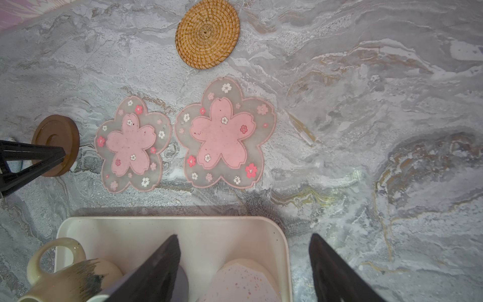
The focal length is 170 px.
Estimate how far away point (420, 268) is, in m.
0.18
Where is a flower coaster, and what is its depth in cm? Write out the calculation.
Location: (224, 127)
Edges: (208, 186), (236, 83)
Size in the image = √((236 - 208)² + (186 - 83)²) = 107 px
Real size ≈ 14.6 cm
Distance = focal length × real size / size in the image = 170 × 14.6 / 107 = 23.2 cm
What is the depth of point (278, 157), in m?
0.22
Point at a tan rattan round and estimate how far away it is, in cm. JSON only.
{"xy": [208, 26], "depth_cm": 26.5}
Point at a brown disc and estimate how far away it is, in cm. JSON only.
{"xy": [56, 132], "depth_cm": 31.6}
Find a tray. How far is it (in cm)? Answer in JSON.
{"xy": [123, 240], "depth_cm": 26.8}
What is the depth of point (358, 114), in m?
0.20
